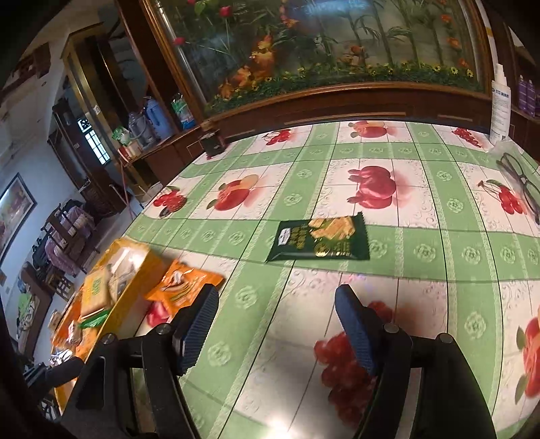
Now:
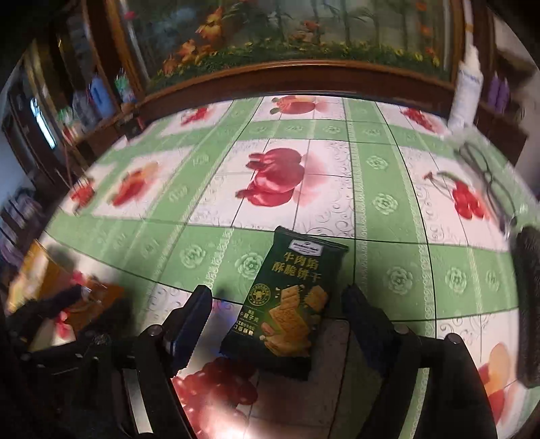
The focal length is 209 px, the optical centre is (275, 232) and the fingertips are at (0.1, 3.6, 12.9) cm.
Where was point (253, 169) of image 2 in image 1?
[356, 181]
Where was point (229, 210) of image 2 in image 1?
[346, 212]
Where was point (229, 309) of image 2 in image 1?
[365, 280]
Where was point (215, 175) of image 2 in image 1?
[324, 186]
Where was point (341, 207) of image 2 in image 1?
[427, 208]
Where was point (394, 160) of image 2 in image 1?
[455, 173]
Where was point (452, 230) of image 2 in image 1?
[501, 222]
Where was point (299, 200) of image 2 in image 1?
[398, 204]
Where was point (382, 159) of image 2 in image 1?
[447, 173]
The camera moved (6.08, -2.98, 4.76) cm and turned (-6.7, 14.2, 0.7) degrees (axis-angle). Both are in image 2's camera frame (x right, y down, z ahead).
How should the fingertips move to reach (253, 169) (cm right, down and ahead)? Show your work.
Match in image 1: (356, 181)
Lens distortion: too large to triangulate
Estimated depth: about 20.3 cm
Right of the camera: about -2.2 cm
Down from the camera: about -6.4 cm
From the fingertips = (right, down, depth) - fingertips = (-2.2, -6.4, 20.3) - (0.1, 3.6, 12.9) = (-2.3, -10.0, 7.4) cm
Between the fingers? no
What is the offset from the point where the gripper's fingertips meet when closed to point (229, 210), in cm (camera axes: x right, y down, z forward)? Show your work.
Match in image 1: (346, 212)
Lens distortion: too large to triangulate
Estimated depth: about 17.4 cm
Right of the camera = (x - centre x) * depth / focal length = (229 - 275) * 17.4 / 209 = -3.8 cm
Down from the camera = (y - centre y) * depth / focal length = (210 - 232) * 17.4 / 209 = -1.8 cm
From the fingertips = (right, down, depth) - fingertips = (-3.8, -1.8, 17.4) - (0.1, 3.6, 12.9) = (-3.9, -5.4, 4.5) cm
Between the fingers? no
